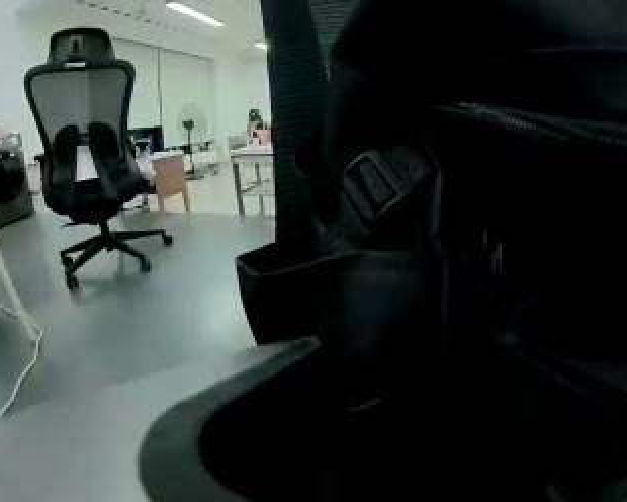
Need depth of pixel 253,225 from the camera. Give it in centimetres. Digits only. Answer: 223.6
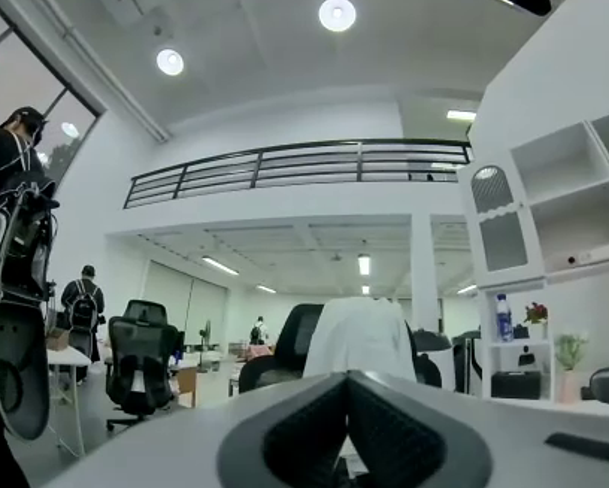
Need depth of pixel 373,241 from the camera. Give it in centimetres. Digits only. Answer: 373.8
